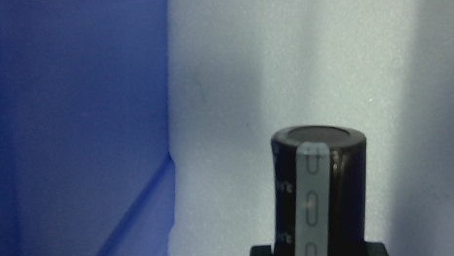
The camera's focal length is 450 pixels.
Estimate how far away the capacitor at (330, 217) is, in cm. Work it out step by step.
Physical span ≈ 2.8 cm
Edge pixels: (276, 217), (364, 217)
Span in pixels = 364 − 276 = 88 px
Distance from the camera = focal length × physical span ÷ span in pixels = 450 × 2.8 ÷ 88 = 14.3 cm
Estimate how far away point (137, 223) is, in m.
0.17
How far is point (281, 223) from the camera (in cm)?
13.6
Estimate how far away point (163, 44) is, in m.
0.21
